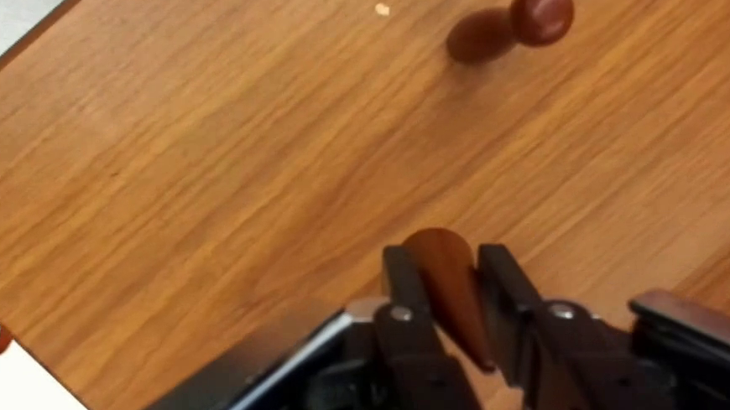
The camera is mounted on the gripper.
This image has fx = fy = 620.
What's the camera's distance to the reddish-brown wooden desk @ x=148, y=168? Say it as you would aloud.
=> Twenty-two centimetres.
Can you tell me whether the spot at x=115, y=261 or the spot at x=661, y=339 is closer to the camera?
=> The spot at x=661, y=339.
What depth does the camera see the spot at x=545, y=67 at? Say it as you would aloud.
=> Twenty-three centimetres.
What's the distance to the spot at x=572, y=118 from the camera position? Say it as you would aloud.
=> Twenty-four centimetres.
What's the camera's distance to the spot at x=179, y=249? Say it as you would aloud.
=> Twenty-three centimetres.
From the camera, how far is the spot at x=10, y=111? Say it as you would aloud.
=> Twenty-one centimetres.
What's the depth to the spot at x=13, y=335? Say it as you would aloud.
=> Twenty-two centimetres.
